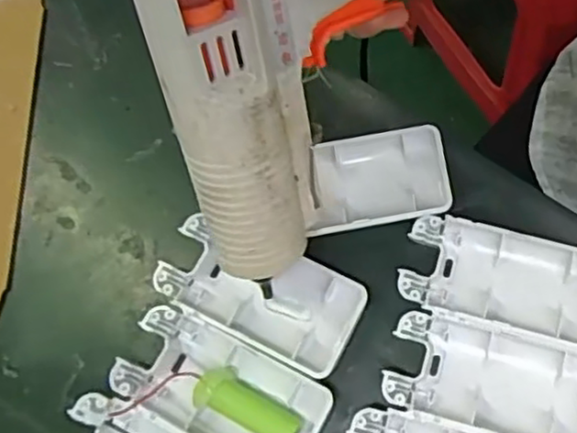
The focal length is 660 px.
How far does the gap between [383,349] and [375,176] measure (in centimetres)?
8.4

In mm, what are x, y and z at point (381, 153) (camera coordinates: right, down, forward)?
(47, -32, 328)

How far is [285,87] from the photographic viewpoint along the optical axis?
260mm

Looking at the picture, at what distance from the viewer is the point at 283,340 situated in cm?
32.8

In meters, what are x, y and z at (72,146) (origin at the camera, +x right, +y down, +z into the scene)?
(-0.106, -0.038, 0.372)

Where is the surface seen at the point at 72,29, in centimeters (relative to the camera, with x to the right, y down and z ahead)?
(-11.4, -10.4, 39.1)

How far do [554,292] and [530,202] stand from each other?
4.7cm

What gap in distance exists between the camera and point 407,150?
326 mm

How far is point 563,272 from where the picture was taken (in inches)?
11.61

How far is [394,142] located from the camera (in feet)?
1.072

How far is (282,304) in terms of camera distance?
33.1 cm

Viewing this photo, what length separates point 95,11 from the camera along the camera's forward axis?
0.388 meters

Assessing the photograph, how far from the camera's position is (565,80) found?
0.424 meters

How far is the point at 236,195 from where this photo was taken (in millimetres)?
267

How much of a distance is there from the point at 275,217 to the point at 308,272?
2.28 inches

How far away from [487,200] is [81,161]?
209mm
